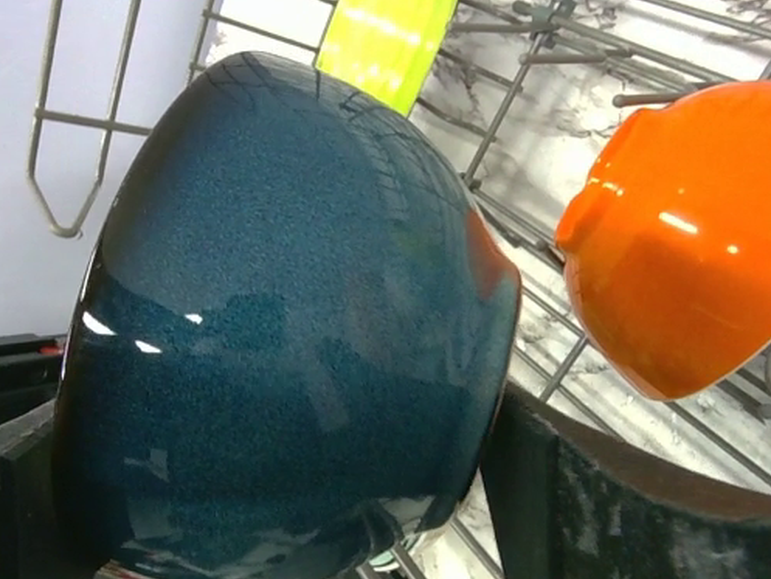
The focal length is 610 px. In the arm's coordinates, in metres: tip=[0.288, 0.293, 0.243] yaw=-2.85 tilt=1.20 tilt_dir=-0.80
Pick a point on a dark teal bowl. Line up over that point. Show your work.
Dark teal bowl: pixel (292, 337)
Spot straight below the gripper: (671, 371)
Offset right in the image ≈ 0.046 m (as if seen from straight overhead; perspective puts the point's pixel left of the landing spot)
Offset up in the image ≈ 0.008 m
Image right, in the arm's axes = (cos(yaw), sin(yaw)) = (cos(-2.85), sin(-2.85)) = (-0.958, -0.287)
Image up, in the arm's axes = (-sin(yaw), cos(yaw)) = (0.287, -0.958)
Move = offset right × image right + offset up × image up = 0.046 × (-0.958, -0.287) + 0.008 × (0.287, -0.958) = (-0.042, -0.021) m
New position = tip + move = (0.288, 0.293) + (-0.042, -0.021) = (0.246, 0.272) m
Distance to move = √((-0.042)² + (-0.021)²) = 0.047 m
Lined up to begin with (within 0.02 m)? 0.047 ≥ 0.02, so no
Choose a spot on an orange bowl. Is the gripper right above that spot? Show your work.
Orange bowl: pixel (688, 233)
Spot straight below the gripper: (671, 371)
Offset right in the image ≈ 0.053 m
Offset up in the image ≈ 0.042 m
Image right, in the arm's axes = (cos(yaw), sin(yaw)) = (cos(-2.85), sin(-2.85)) = (-0.958, -0.287)
Image up, in the arm's axes = (-sin(yaw), cos(yaw)) = (0.287, -0.958)
Move = offset right × image right + offset up × image up = 0.053 × (-0.958, -0.287) + 0.042 × (0.287, -0.958) = (-0.039, -0.055) m
New position = tip + move = (0.288, 0.293) + (-0.039, -0.055) = (0.249, 0.238) m
Distance to move = √((-0.039)² + (-0.055)²) = 0.067 m
Lined up (within 0.02 m)? 0.067 ≥ 0.02, so no
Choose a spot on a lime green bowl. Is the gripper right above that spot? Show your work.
Lime green bowl: pixel (394, 8)
Spot straight below the gripper: (671, 371)
Offset right in the image ≈ -0.078 m
Offset up in the image ≈ 0.183 m
Image right, in the arm's axes = (cos(yaw), sin(yaw)) = (cos(-2.85), sin(-2.85)) = (-0.958, -0.287)
Image up, in the arm's axes = (-sin(yaw), cos(yaw)) = (0.287, -0.958)
Move = offset right × image right + offset up × image up = -0.078 × (-0.958, -0.287) + 0.183 × (0.287, -0.958) = (0.127, -0.153) m
New position = tip + move = (0.288, 0.293) + (0.127, -0.153) = (0.415, 0.140) m
Distance to move = √(0.127² + (-0.153)²) = 0.199 m
Lined up (within 0.02 m)? 0.199 ≥ 0.02, so no
